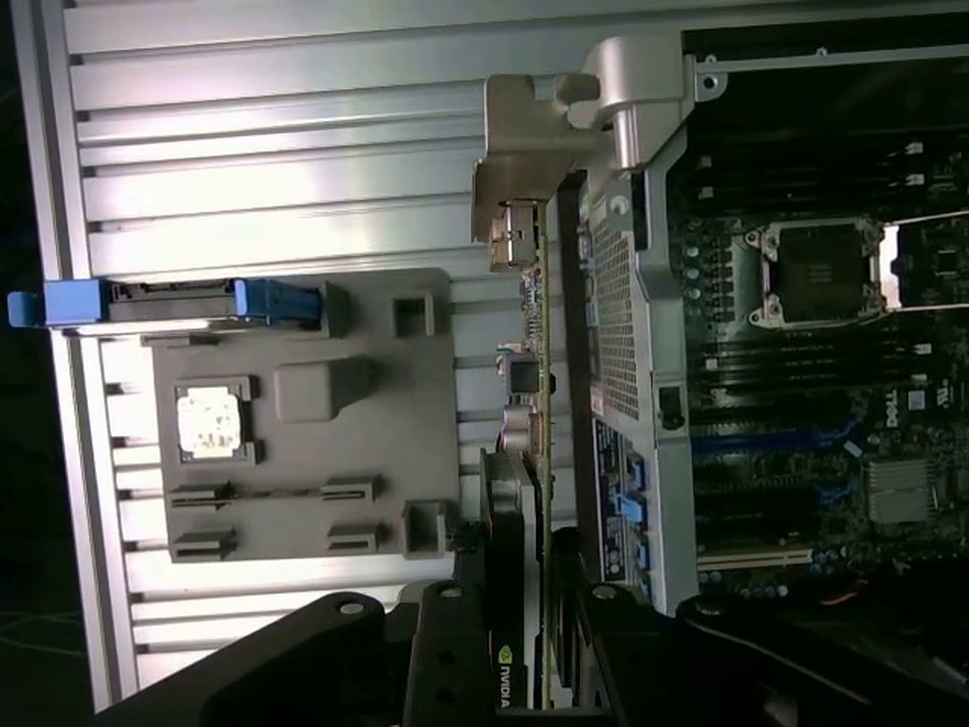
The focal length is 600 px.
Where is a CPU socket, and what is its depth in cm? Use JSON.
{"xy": [819, 264], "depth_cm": 41.3}
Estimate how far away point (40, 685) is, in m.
1.398
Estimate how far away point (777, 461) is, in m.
0.423
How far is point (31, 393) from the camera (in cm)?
133.6
